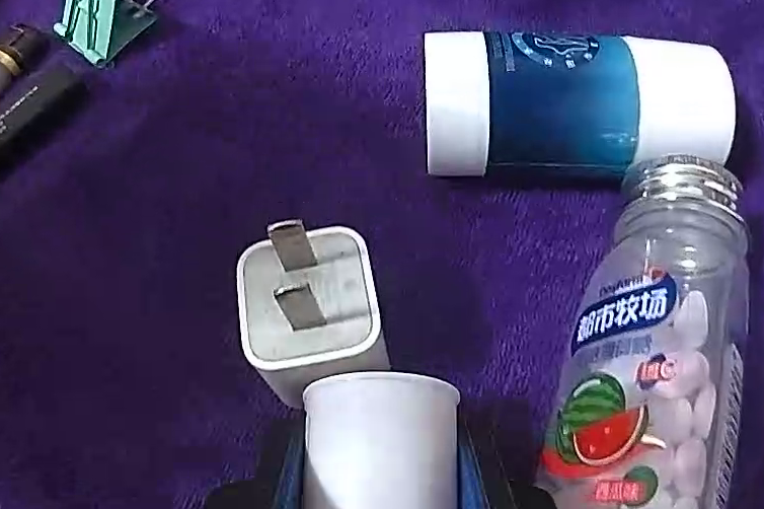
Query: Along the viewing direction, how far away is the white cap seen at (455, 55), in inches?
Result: 5.3 inches
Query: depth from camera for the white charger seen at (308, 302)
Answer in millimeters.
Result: 114 millimeters
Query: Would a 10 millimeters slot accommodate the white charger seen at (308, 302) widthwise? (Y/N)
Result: N
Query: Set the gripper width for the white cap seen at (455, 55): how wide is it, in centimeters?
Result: 1.4 centimeters
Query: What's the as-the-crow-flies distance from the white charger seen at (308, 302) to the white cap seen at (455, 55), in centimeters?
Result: 6.5 centimeters
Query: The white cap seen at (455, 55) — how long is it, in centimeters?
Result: 3.4 centimeters
